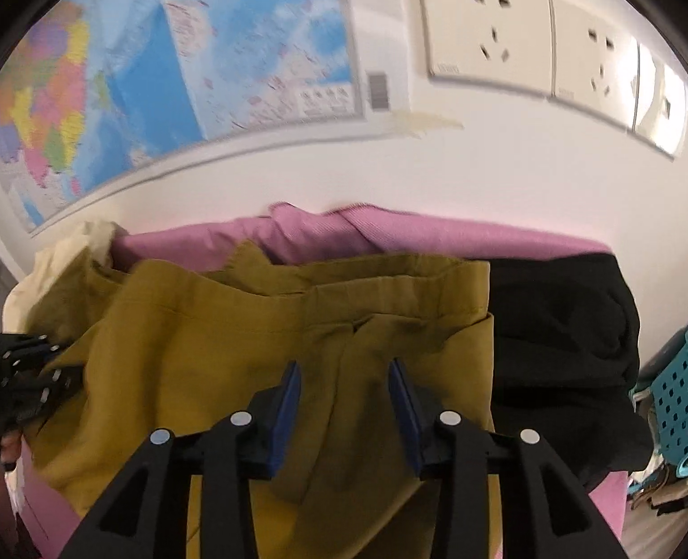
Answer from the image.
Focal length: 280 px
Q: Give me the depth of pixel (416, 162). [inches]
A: 7.1
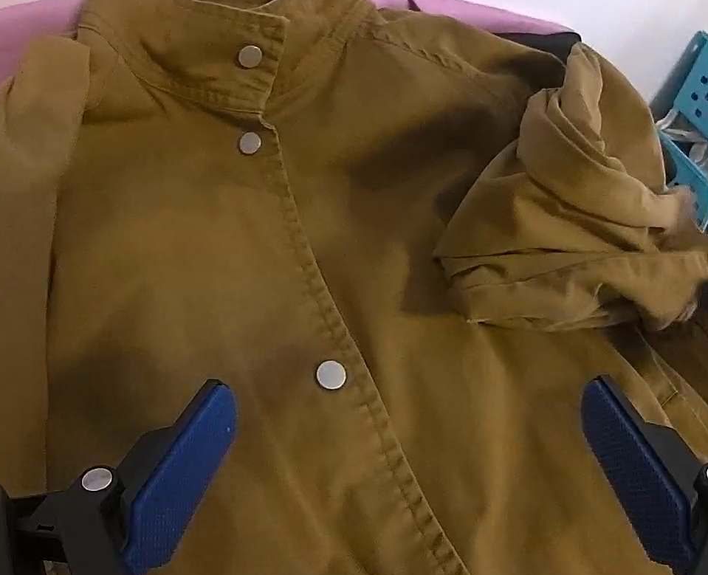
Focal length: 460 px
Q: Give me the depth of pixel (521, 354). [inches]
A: 8.3
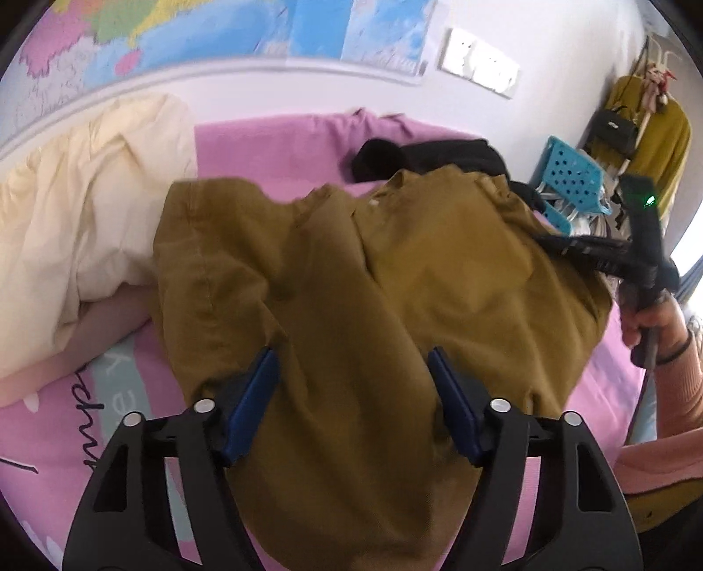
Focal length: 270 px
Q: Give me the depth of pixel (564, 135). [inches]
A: 24.3
